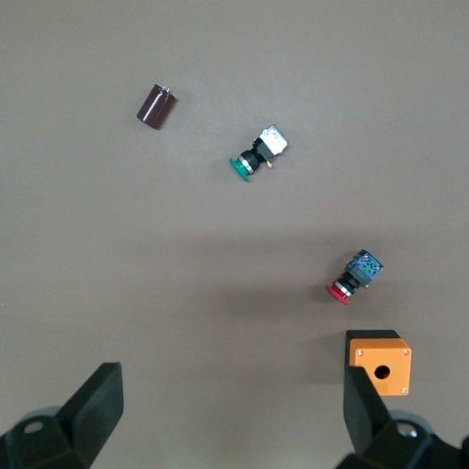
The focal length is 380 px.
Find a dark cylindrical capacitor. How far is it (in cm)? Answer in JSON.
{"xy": [159, 102], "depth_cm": 49.8}
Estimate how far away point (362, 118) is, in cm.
52.2
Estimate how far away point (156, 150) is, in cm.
53.1
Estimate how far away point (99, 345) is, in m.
0.582
